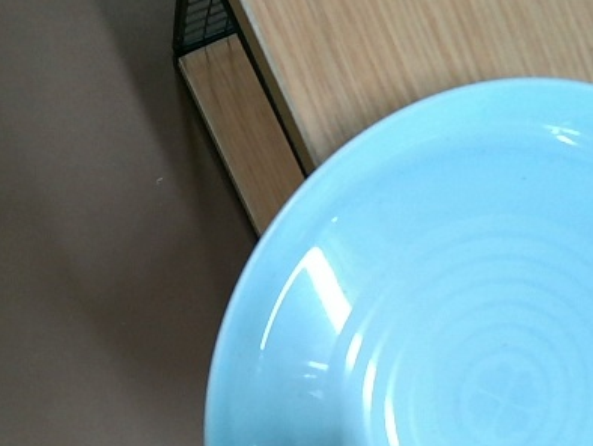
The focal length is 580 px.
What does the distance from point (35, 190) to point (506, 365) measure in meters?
0.242

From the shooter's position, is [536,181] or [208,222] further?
[208,222]

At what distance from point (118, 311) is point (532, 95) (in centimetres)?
23.2

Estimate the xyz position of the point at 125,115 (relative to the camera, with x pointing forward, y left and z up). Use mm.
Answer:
(310, 91, 57)

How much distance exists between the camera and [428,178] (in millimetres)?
158

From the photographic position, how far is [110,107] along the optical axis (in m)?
0.308

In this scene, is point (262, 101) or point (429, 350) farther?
point (262, 101)

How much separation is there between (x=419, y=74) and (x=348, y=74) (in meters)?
0.021

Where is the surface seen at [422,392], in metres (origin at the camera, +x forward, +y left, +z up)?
(0.164, -0.035, -0.048)

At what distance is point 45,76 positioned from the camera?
0.986 ft

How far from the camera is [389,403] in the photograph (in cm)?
16.1

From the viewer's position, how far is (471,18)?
0.568 ft

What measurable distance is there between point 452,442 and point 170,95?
22.9cm

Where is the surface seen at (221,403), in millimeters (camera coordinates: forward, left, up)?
(146, 19, -46)

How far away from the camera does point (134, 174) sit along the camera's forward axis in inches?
12.20

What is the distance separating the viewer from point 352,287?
0.519ft

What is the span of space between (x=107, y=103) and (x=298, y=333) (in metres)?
0.205

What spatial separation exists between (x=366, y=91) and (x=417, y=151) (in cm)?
2.3

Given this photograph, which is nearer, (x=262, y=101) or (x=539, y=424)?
(x=539, y=424)

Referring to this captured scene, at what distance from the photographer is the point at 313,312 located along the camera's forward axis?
15.6 cm

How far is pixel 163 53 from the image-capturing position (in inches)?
12.40
